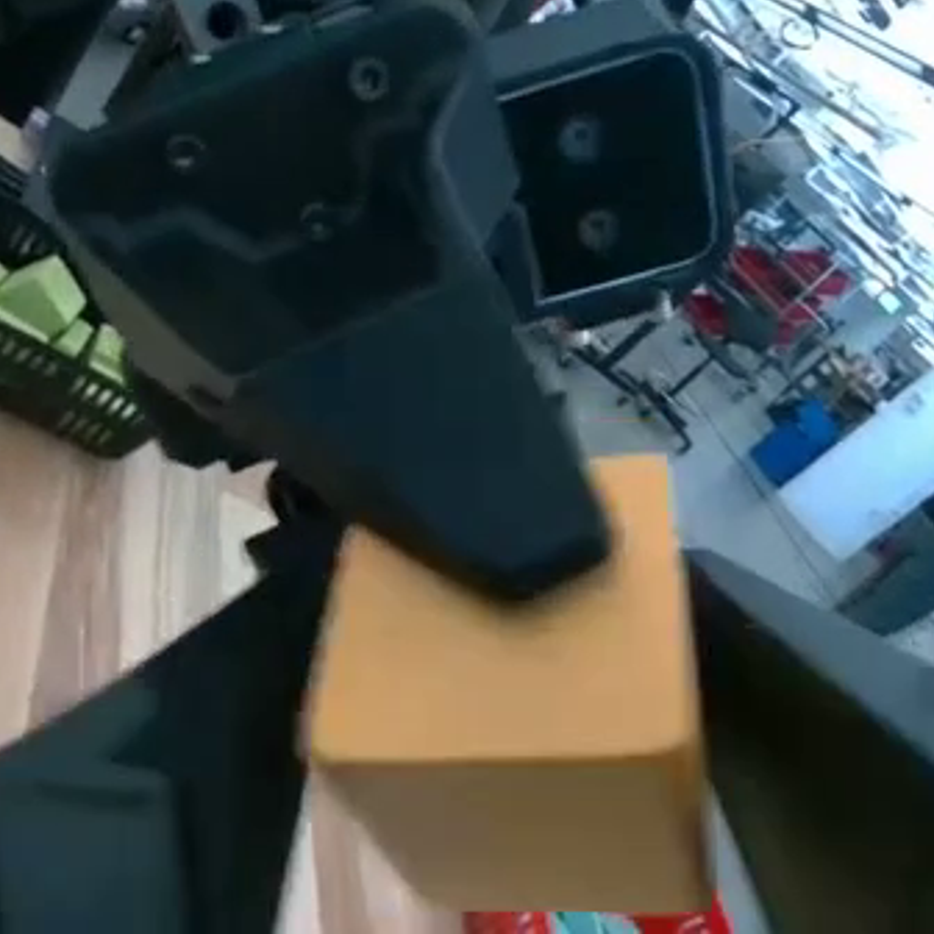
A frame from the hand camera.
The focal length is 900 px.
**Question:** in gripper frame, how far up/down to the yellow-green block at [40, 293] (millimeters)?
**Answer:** down by 32 millimeters

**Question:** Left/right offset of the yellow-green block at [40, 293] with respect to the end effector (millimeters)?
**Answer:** left by 197 millimeters

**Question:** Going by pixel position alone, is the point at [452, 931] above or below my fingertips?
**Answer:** below

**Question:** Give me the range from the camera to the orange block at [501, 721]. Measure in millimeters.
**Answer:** about 68 millimeters

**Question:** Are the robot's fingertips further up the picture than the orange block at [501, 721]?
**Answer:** yes

